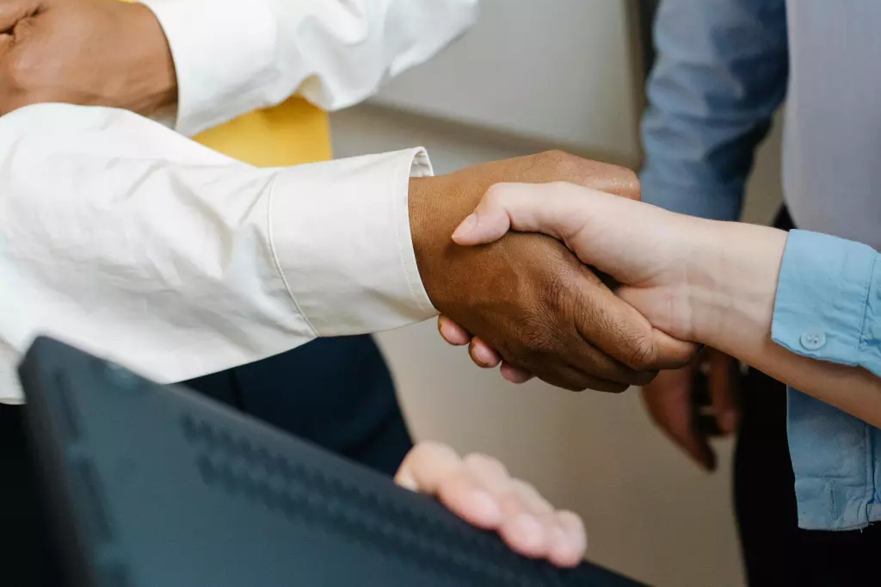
Can you estimate how wide the white shirt cuff at <350, 243> actually is?
around 85 mm
